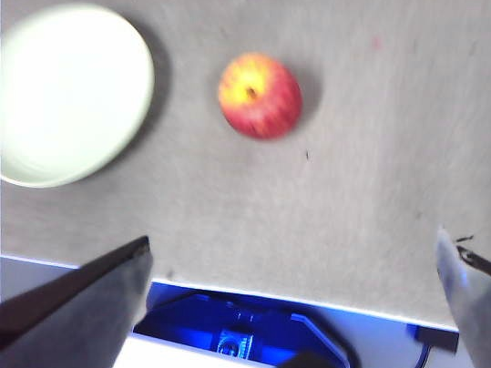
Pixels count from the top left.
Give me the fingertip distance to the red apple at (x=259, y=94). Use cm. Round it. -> 23 cm in a straight line.
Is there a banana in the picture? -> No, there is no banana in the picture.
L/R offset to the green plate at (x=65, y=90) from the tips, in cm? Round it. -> Roughly 25 cm left for the green plate at (x=65, y=90).
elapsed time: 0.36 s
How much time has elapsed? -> 0.36 s
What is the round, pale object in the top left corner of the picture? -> It is a pale, whitish-green plate or shallow dish.
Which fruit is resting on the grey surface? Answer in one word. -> Apple
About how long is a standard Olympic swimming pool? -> 50 metres
